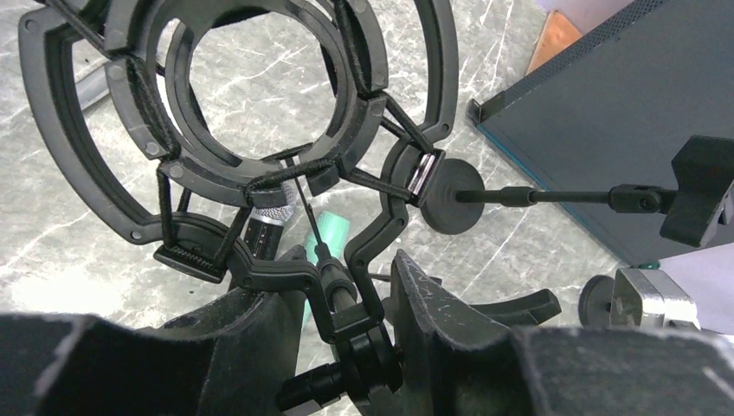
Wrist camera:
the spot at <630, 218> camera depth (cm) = 60.6
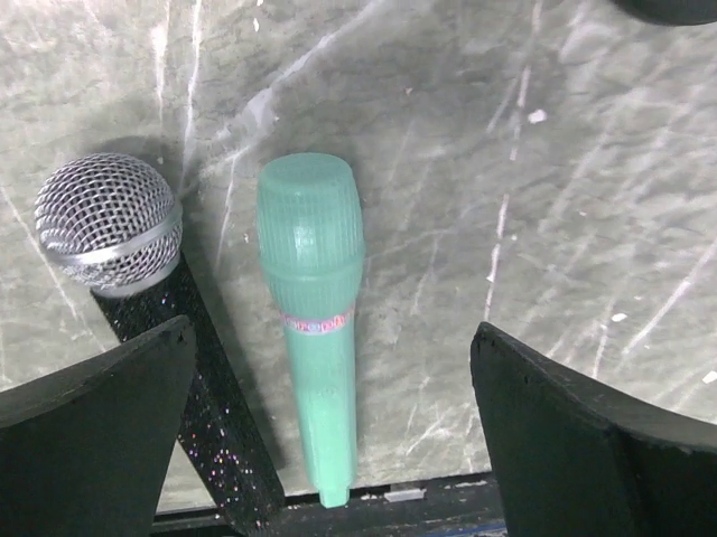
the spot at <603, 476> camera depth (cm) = 7.1
